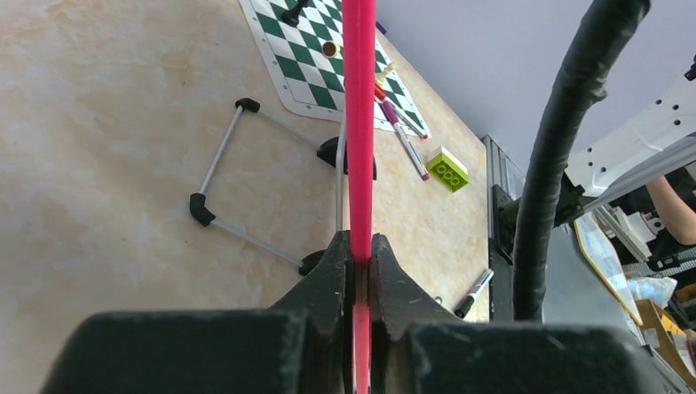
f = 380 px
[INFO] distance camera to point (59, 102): 25.9 cm
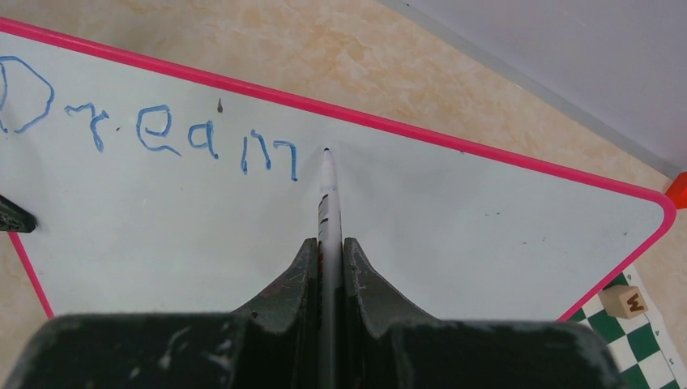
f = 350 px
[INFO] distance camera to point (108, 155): 20.3 cm
